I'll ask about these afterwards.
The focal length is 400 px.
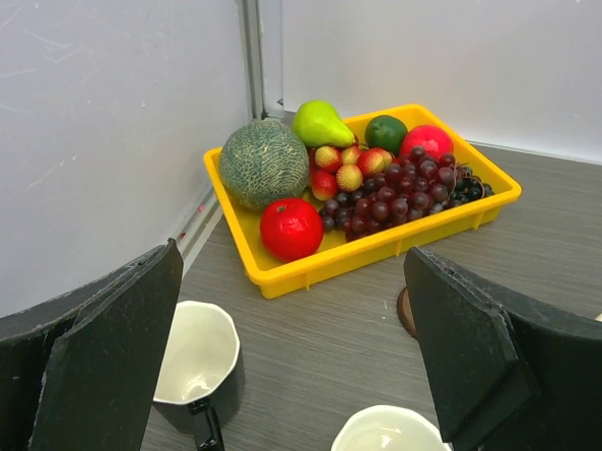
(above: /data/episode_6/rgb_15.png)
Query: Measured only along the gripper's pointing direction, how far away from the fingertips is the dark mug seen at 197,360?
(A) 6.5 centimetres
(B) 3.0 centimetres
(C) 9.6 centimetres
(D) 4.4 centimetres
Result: D
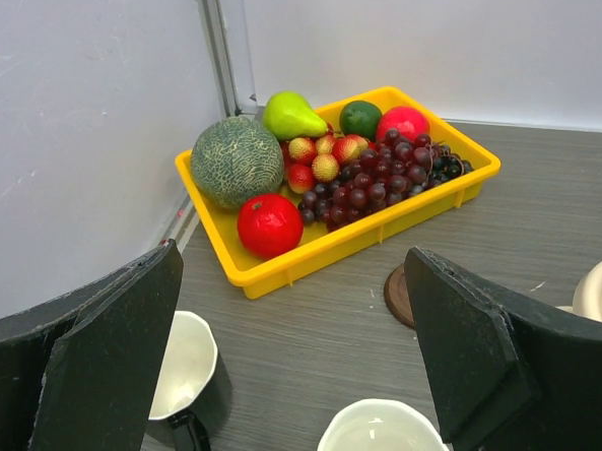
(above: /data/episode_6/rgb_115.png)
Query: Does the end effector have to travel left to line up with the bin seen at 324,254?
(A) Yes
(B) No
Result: B
